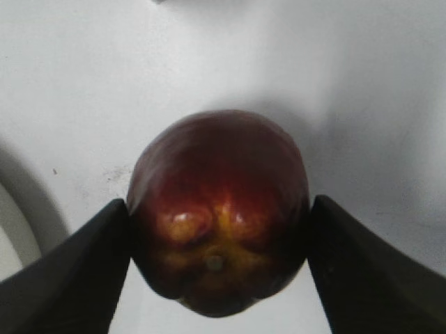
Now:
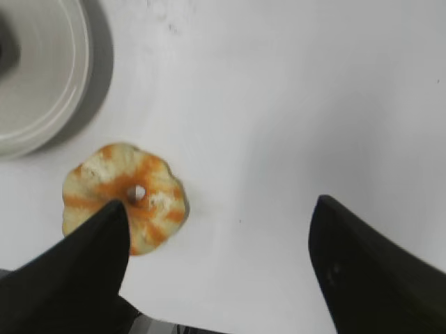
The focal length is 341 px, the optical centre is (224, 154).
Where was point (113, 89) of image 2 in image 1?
hidden
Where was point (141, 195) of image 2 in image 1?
out of view
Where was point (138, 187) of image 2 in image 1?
out of view
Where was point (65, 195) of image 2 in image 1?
out of view
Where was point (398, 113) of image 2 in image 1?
out of view
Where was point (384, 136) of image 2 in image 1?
out of view
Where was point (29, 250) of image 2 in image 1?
out of view
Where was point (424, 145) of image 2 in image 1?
out of view
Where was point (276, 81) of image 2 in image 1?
[306, 307]
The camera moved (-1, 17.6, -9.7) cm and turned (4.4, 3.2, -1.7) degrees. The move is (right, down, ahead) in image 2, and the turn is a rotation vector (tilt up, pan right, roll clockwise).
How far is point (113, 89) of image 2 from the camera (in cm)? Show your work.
Same point in image 1: hidden, so can't triangulate
Estimated depth ≈ 31.5 cm
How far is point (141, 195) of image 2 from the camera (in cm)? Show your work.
Same point in image 1: out of view, so can't triangulate
Estimated depth ≈ 31.5 cm
